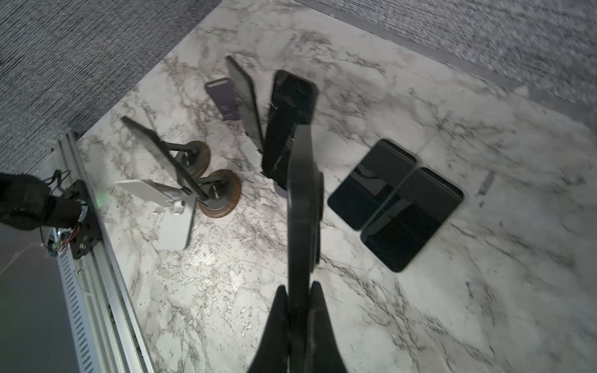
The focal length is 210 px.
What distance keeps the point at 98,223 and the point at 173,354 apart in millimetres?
337

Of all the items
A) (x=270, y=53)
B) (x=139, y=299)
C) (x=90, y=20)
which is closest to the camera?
(x=139, y=299)

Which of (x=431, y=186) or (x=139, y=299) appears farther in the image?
(x=139, y=299)

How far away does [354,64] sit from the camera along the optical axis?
1.430ft

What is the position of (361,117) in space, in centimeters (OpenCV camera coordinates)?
(13.4, -10.7, 39.1)

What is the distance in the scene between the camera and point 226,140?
46.1 centimetres

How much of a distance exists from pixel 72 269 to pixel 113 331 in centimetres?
18.2

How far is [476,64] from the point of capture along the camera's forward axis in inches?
14.95

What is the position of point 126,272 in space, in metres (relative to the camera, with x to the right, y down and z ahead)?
(-0.327, 0.176, 0.417)

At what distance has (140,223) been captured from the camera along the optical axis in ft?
1.48

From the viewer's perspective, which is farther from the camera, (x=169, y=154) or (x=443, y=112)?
(x=443, y=112)

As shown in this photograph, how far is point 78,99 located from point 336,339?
0.89 meters

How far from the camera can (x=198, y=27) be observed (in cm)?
64.8

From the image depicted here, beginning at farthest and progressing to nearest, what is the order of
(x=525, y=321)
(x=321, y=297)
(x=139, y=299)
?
1. (x=139, y=299)
2. (x=525, y=321)
3. (x=321, y=297)

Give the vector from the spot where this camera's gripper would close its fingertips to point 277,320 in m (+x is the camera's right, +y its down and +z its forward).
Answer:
(-0.003, -0.005, -0.022)

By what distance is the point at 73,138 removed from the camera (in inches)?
24.77

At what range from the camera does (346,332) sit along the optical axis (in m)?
0.29

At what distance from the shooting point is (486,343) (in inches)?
9.67

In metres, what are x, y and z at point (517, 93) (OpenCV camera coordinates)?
(0.365, -0.128, 0.333)

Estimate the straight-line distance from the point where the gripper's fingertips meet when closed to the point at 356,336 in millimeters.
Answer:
256

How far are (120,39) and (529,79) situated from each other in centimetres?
95.7

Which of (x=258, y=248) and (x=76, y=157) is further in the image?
(x=76, y=157)

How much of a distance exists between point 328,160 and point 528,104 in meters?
0.31

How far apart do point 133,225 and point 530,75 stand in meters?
0.78

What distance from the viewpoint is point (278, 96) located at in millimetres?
275

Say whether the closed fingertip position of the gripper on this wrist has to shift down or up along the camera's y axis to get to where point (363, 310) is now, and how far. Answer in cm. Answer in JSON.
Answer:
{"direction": "down", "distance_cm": 12.1}

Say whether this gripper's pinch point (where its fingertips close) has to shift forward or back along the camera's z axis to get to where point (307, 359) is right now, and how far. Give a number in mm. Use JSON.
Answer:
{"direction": "back", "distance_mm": 28}
